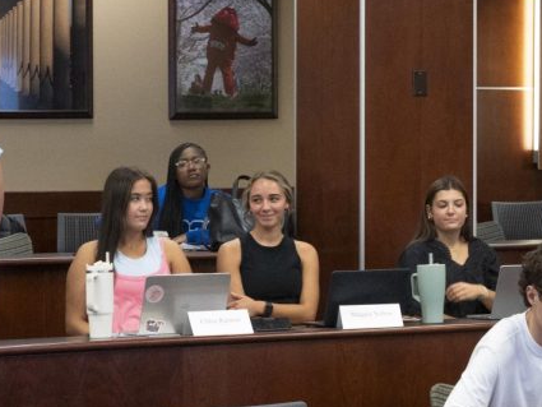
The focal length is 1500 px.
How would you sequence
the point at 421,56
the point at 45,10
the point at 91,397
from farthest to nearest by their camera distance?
the point at 45,10 → the point at 421,56 → the point at 91,397

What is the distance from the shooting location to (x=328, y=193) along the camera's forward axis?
22.8 feet

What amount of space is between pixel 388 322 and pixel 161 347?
821mm

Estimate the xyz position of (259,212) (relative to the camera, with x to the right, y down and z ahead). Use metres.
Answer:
(-0.04, 0.03, 5.74)

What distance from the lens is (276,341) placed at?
4.87 metres

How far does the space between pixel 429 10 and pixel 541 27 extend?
3.72 m

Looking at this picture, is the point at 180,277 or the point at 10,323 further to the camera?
the point at 10,323

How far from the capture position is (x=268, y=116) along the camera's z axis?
10.5 m

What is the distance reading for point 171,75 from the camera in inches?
404

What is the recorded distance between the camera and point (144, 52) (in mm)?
10250

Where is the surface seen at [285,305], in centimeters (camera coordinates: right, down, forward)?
(5, 39, 570)

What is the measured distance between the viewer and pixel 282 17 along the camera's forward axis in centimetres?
1050

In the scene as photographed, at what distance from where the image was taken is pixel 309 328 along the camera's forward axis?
5.07 m

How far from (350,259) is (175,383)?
7.43 feet

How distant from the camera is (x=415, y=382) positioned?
16.6 ft

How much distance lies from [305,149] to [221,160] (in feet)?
10.9

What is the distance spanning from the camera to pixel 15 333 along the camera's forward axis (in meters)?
7.18

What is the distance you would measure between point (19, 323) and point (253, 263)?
1787mm

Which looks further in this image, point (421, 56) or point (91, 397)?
point (421, 56)

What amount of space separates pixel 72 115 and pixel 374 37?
3764mm

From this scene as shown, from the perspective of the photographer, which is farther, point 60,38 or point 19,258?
point 60,38

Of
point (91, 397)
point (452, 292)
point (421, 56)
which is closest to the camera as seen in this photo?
point (91, 397)

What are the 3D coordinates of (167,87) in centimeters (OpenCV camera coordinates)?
(-70, -78, 1029)
